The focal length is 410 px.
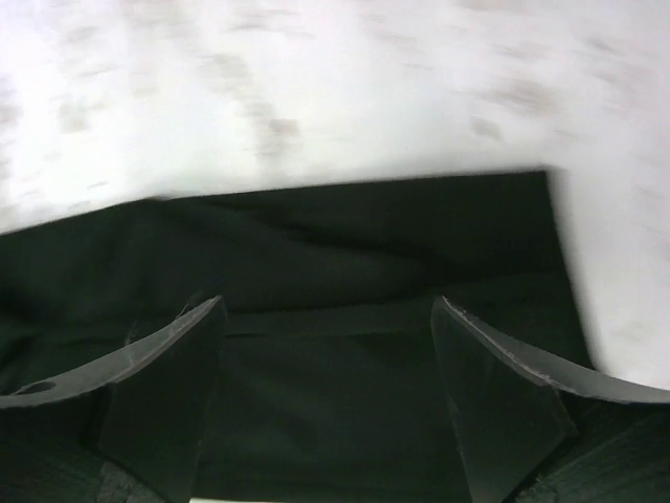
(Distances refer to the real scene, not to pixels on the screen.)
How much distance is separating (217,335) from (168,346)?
1.51 inches

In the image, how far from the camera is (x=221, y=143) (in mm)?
290

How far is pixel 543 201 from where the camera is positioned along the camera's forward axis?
0.229 metres

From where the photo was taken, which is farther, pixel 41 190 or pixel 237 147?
pixel 41 190

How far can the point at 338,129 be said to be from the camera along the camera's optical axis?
0.869 ft

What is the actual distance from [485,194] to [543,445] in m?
0.188

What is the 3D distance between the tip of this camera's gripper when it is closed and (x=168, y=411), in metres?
0.066

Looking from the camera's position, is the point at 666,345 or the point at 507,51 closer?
the point at 666,345

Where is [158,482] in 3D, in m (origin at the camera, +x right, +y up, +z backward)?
(-0.039, -0.052, -0.091)

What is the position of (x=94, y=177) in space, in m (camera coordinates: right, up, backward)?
(-0.189, 0.059, -0.322)

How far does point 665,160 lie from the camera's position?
0.214 meters

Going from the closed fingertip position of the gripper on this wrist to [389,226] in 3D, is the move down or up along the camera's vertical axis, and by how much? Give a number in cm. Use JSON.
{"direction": "up", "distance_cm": 3.7}

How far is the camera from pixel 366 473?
0.842 ft

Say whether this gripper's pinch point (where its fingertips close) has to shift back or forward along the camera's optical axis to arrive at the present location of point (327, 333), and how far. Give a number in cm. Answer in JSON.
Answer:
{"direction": "forward", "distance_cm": 11.6}

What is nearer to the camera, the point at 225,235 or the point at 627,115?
the point at 627,115

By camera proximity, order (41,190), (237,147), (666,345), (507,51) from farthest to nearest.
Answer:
(41,190) → (237,147) → (507,51) → (666,345)

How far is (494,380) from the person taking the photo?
0.092 metres

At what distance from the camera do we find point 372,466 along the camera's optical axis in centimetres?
25.6

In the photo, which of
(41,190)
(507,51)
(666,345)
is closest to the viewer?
(666,345)

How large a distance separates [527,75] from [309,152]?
137 millimetres

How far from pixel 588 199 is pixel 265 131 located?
0.203 meters

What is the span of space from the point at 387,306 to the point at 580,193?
12.6cm

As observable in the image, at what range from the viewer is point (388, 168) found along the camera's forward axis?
256 mm

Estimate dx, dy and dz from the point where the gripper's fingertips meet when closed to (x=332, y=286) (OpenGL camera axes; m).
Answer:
(0.001, -0.001, -0.115)

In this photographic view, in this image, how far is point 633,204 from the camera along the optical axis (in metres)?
0.218

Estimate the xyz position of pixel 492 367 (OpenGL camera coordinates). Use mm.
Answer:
(36, -26, -93)

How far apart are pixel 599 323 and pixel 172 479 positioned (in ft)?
0.733
